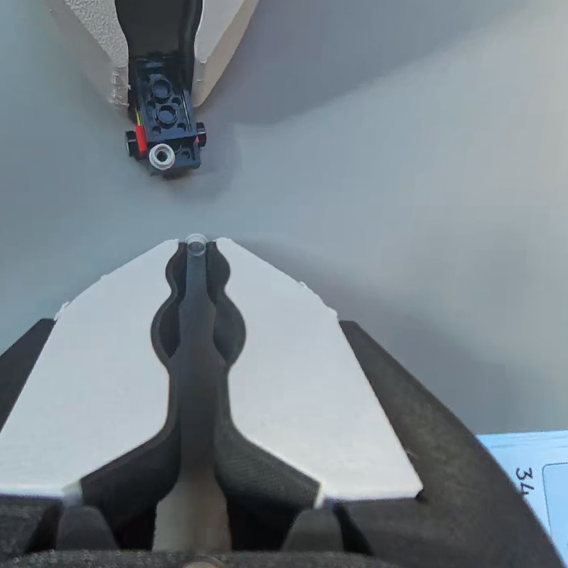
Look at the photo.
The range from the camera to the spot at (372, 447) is 7.3 cm.
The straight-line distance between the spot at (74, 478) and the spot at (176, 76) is 12.0 cm.
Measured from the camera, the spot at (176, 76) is 13.6 cm away.
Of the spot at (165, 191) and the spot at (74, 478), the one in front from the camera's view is the spot at (74, 478).
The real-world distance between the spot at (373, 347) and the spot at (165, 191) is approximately 8.8 cm.
